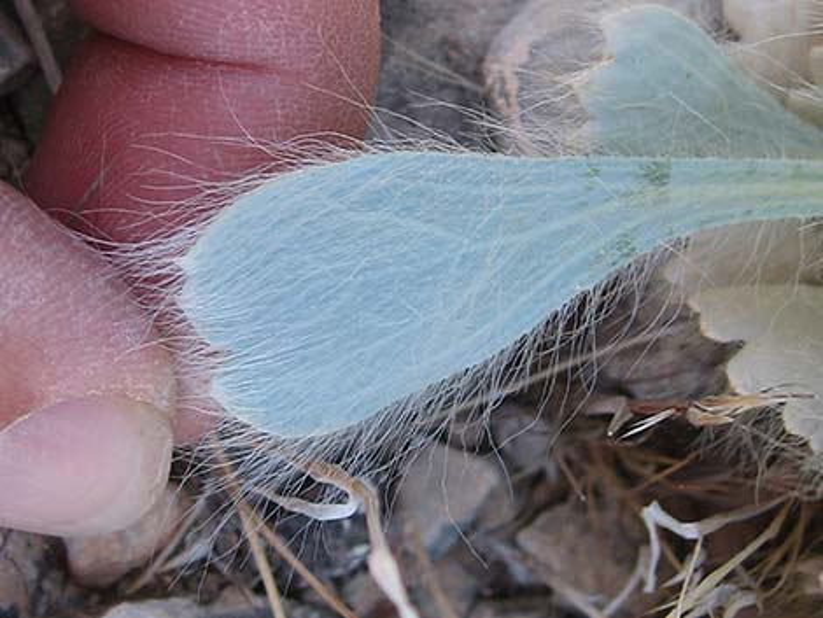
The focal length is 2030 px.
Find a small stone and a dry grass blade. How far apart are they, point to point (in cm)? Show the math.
Small stone: at (582, 548), depth ≈ 19.8 cm
Dry grass blade: at (690, 529), depth ≈ 19.0 cm
Offset in the image plane ≈ 1.0 cm
Depth offset = 19.8 - 19.0 = 0.8 cm
Total distance = √(offset in the image plane² + depth offset²) = √(1.0² + 0.8²) = 1.3 cm
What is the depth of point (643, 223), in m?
0.172
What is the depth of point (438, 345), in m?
0.169
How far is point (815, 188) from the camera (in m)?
0.173
